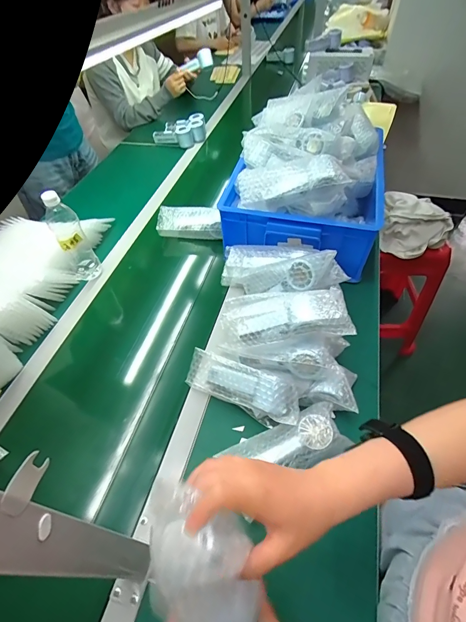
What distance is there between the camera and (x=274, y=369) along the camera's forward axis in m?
0.579

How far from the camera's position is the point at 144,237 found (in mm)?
1304

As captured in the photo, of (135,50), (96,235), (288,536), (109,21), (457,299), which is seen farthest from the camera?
(457,299)

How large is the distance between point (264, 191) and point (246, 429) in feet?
1.504

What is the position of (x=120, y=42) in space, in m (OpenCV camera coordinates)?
(-0.435, -1.033, 1.276)

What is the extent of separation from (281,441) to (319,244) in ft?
1.345

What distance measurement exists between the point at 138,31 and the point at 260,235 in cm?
111.9

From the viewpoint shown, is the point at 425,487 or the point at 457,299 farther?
the point at 457,299

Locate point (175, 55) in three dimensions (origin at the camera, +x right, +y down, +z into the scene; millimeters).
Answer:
(-329, -1468, 1904)

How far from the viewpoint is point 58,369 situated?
2.610 ft

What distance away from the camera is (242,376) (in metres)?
0.559

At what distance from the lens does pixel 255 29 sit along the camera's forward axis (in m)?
1.694

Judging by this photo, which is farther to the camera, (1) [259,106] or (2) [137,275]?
(1) [259,106]

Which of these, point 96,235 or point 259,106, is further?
point 259,106

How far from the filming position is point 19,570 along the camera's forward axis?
0.209 metres

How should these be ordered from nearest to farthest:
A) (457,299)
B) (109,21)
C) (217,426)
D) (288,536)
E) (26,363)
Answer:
1. (288,536)
2. (217,426)
3. (26,363)
4. (109,21)
5. (457,299)

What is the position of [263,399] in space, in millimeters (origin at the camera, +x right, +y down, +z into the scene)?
(49, 142, 535)

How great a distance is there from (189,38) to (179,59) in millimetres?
152

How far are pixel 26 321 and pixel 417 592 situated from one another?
0.740m

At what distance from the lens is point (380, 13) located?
156.3 centimetres

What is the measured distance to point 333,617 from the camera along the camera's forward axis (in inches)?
16.93

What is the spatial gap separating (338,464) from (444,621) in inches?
5.88

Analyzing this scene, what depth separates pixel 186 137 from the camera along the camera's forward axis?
1.199 m
